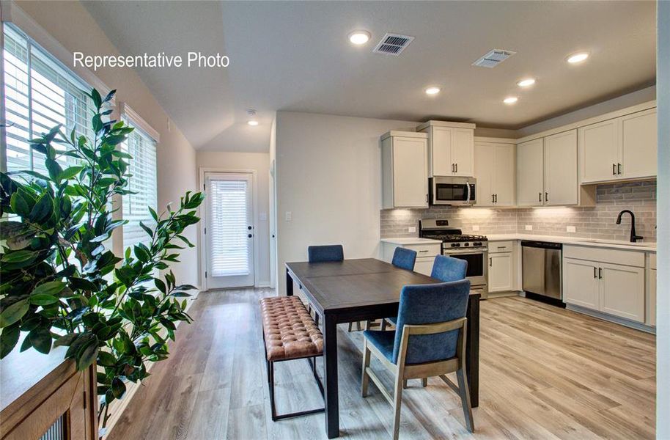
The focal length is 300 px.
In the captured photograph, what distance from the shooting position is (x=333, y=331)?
167 cm

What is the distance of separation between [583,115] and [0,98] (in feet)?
18.2

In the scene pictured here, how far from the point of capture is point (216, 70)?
269 cm

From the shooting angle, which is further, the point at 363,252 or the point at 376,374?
the point at 363,252

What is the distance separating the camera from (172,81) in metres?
2.69

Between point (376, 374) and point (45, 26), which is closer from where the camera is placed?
point (45, 26)

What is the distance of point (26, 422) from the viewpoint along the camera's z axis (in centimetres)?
71

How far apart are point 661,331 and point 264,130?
4.58 meters

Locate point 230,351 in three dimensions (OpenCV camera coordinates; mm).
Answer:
(-978, 1232, 2807)

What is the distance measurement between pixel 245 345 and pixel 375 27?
2.99 m

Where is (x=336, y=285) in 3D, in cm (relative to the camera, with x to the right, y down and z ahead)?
(1, 46, 211)

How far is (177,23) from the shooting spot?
2008 millimetres

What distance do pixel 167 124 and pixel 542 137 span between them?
4970 mm

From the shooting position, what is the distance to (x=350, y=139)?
13.8ft

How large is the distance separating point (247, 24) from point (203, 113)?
171 cm

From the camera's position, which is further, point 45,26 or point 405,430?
point 405,430

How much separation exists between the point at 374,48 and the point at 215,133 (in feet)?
9.66

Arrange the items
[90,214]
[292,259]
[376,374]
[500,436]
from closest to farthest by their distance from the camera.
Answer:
[90,214], [500,436], [376,374], [292,259]

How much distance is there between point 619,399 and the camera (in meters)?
2.01

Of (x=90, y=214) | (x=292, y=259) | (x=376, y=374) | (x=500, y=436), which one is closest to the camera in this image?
(x=90, y=214)

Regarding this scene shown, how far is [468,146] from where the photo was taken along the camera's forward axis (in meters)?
4.34

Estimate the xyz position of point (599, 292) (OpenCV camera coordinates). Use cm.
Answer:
(302, 83, 341)

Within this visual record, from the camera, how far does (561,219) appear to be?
4430 mm
